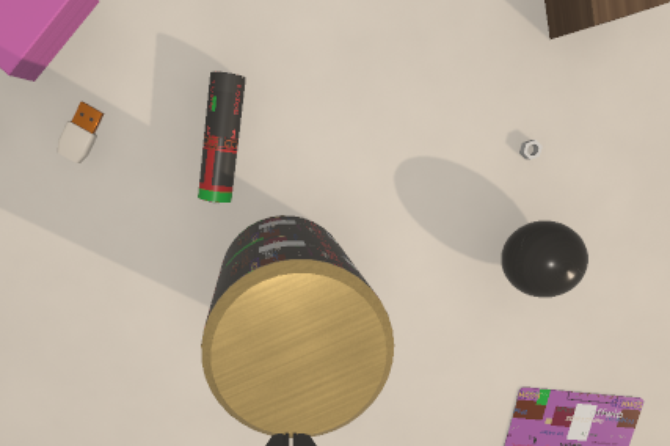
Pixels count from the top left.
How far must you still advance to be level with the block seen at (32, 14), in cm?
12.0
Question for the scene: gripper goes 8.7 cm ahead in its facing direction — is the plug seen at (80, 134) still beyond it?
Yep
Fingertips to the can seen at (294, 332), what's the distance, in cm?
4.8
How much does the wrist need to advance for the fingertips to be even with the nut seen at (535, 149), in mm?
162
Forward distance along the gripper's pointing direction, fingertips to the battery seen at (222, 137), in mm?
135
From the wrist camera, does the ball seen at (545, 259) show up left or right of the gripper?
right
